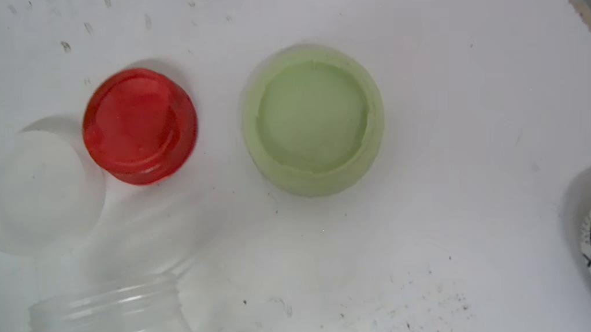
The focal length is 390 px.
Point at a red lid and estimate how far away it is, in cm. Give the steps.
Pixel: (141, 116)
Endpoints: (93, 94), (187, 158)
Span in pixels = √((187 − 93)² + (158 − 94)²) = 114 px
Real span ≈ 6.4 cm
Depth = focal length × real span / span in pixels = 390 × 6.4 / 114 = 21.9 cm
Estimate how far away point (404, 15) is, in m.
0.245
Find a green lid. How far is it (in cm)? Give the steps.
Pixel: (314, 116)
Endpoints: (296, 194), (329, 49)
Span in pixels = √((329 − 296)² + (194 − 49)²) = 149 px
Real span ≈ 8.2 cm
Depth = focal length × real span / span in pixels = 390 × 8.2 / 149 = 21.5 cm
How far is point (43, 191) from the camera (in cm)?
22.5
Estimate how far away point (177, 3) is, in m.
0.253
